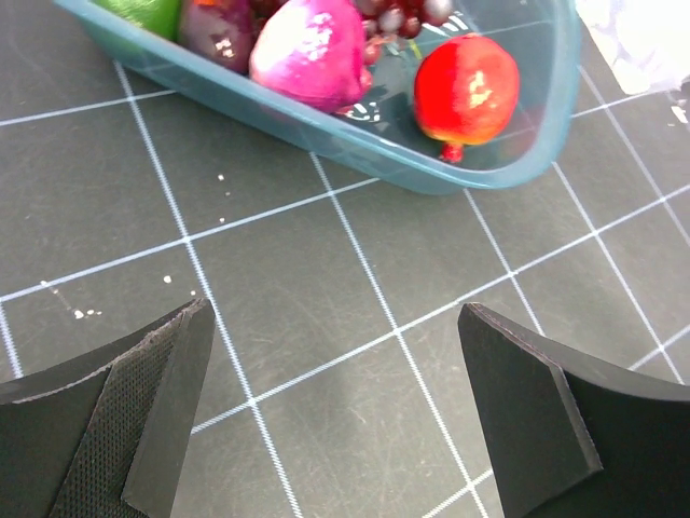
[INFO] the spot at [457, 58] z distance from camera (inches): 11.3
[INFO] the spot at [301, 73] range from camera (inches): 9.1
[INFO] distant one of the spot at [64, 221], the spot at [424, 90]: spot at [424, 90]
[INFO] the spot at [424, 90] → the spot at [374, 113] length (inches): 1.9
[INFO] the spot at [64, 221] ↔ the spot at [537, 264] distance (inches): 13.2
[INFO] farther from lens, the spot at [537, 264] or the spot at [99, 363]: spot at [537, 264]
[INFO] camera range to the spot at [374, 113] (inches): 13.3
